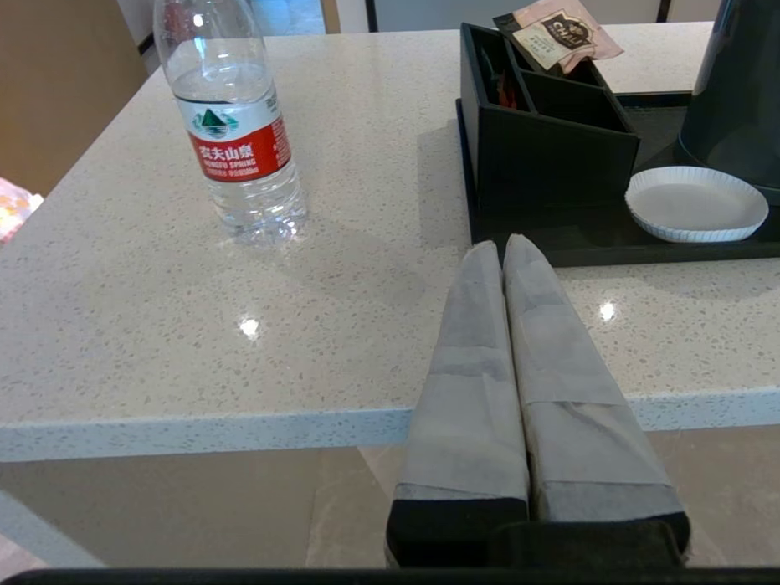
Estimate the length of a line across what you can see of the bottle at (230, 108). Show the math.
Actual span ~ 5.4 cm
Endpoints: (182, 122), (276, 96)
Apparent span = sqrt((276 - 182)**2 + (122 - 96)**2) = 98 px
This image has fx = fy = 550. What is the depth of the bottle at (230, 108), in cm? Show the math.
Depth = focal length * actual span / apparent span = 550 * 5.4 / 98 = 30.3 cm
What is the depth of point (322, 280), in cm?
38.2
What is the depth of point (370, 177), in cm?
47.2
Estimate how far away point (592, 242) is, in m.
0.390
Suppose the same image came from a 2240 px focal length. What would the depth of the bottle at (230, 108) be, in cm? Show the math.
Depth = focal length * actual span / apparent span = 2240 * 5.4 / 98 = 123.4 cm
